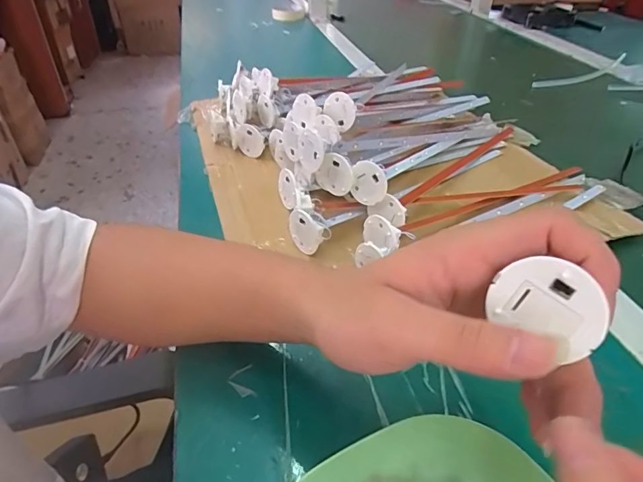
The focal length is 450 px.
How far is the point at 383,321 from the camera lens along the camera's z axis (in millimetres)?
167

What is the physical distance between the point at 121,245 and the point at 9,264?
6.3 cm

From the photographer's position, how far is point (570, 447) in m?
0.14

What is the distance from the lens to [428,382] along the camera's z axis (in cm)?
28.5

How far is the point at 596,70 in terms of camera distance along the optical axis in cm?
82.3

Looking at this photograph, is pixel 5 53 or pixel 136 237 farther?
pixel 5 53

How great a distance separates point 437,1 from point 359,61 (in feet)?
2.31

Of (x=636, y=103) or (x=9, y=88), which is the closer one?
(x=636, y=103)

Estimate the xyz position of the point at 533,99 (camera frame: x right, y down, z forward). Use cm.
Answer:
(35.3, -23.5, 74.1)

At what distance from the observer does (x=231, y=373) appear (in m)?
0.29

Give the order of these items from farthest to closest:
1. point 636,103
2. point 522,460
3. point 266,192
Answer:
point 636,103, point 266,192, point 522,460

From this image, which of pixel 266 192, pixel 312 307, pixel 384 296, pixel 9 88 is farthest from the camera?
pixel 9 88

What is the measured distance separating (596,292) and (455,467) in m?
0.13

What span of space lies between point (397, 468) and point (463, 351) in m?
0.12

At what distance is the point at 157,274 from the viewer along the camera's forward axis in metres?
0.28

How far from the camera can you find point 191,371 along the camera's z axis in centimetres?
29.3

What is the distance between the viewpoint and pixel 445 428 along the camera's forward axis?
0.24 m

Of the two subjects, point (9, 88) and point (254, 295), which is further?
point (9, 88)

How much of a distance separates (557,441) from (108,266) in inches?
10.70

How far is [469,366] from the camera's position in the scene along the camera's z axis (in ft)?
0.51

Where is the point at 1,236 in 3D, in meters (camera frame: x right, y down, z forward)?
(-0.195, -0.003, 0.271)

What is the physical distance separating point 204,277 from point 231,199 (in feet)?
0.68

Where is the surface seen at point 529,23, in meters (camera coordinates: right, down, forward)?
(0.504, -0.527, 1.080)
